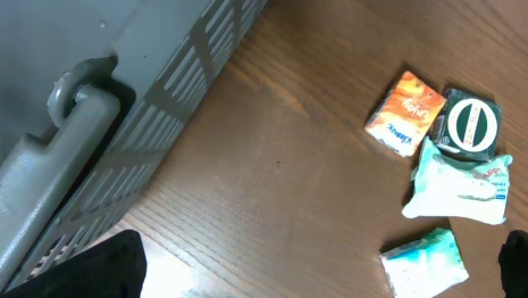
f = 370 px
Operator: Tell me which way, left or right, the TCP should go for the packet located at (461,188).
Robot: right
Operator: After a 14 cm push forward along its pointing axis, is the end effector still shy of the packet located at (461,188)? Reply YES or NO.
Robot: YES
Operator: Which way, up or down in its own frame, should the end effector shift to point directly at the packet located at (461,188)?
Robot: down
